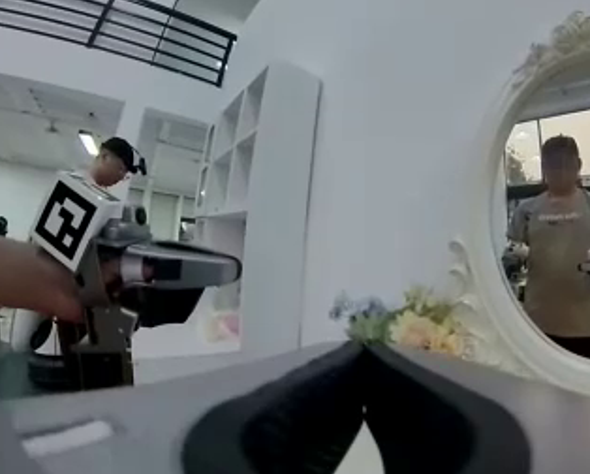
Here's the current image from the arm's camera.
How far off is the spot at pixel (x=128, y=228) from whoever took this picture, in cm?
26.8
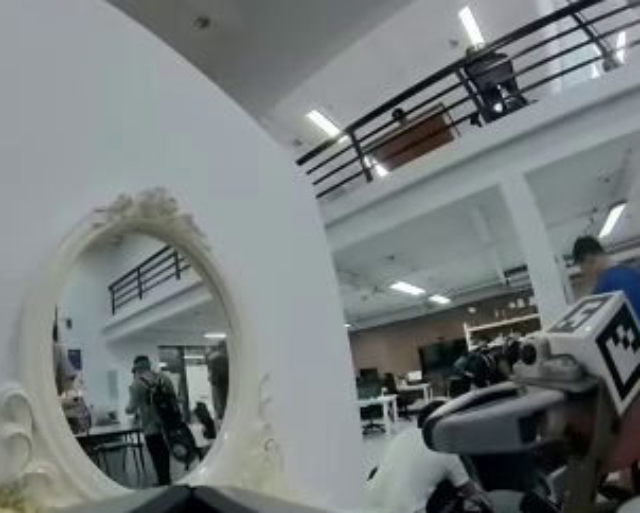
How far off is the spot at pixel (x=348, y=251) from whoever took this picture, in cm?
404.1
